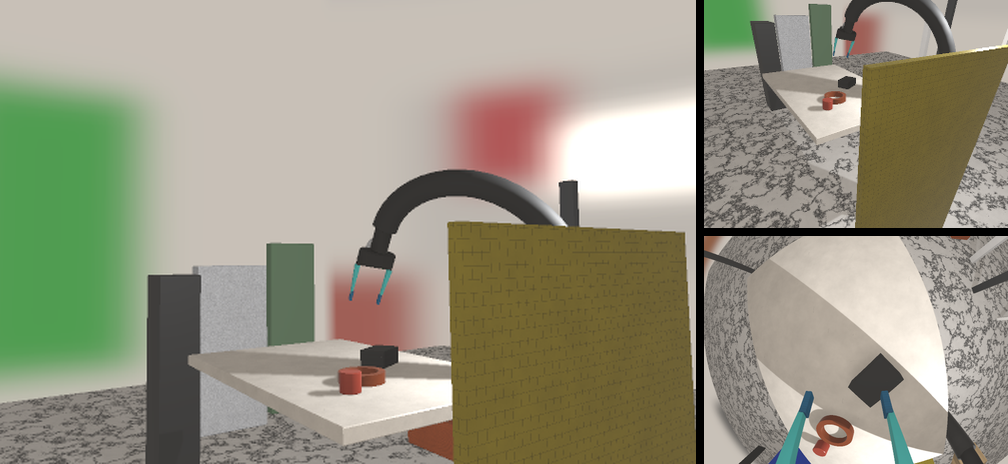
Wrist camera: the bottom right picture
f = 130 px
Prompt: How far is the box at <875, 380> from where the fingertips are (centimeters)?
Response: 12.5 cm

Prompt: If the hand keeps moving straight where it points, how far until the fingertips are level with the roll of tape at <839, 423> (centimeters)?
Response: 7.5 cm

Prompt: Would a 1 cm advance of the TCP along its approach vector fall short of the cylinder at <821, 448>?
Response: yes

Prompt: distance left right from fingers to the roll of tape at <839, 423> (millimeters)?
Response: 31 mm to the left

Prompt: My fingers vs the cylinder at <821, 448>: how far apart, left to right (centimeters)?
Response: 9.5 cm to the left

